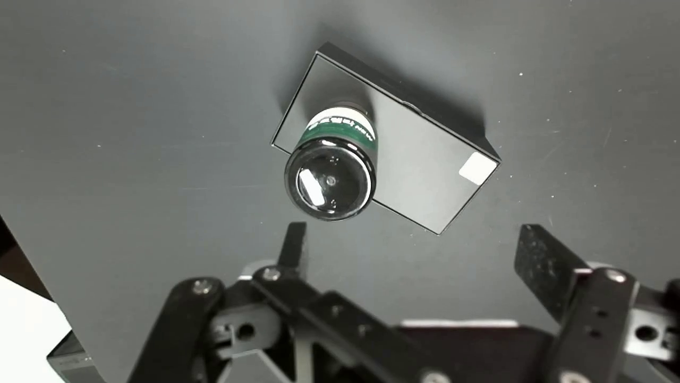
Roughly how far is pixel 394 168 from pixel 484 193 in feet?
0.496

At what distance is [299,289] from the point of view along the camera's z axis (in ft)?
0.351

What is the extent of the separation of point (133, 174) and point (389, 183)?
1.108 ft

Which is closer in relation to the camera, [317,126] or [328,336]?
[328,336]

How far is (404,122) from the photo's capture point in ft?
1.186

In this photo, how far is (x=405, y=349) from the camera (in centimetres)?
7.6

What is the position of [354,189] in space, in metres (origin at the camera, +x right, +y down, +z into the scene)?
(0.008, -0.002, 0.266)

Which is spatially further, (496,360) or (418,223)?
(418,223)

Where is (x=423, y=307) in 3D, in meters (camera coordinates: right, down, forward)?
(0.118, 0.166, 0.564)

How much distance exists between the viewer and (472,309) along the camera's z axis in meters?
0.558

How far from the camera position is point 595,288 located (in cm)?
10.8

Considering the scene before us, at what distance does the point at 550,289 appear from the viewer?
135 millimetres

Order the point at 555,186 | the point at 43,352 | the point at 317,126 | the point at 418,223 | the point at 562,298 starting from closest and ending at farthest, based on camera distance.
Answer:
the point at 562,298 → the point at 317,126 → the point at 418,223 → the point at 555,186 → the point at 43,352

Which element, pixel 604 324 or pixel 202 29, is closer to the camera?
pixel 604 324

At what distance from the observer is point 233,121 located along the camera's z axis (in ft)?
1.505

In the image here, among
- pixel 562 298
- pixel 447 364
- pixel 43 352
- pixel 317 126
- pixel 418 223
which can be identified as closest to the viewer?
pixel 447 364

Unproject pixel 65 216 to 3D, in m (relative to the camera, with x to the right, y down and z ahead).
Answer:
(-0.390, 0.033, 0.548)

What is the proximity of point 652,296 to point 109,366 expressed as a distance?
828 mm

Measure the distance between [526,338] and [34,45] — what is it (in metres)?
0.560

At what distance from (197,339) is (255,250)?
0.469m

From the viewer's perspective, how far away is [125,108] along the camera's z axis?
46.4 centimetres

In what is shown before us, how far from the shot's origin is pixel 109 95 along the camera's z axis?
1.504 ft

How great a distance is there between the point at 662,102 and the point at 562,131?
9.6 cm
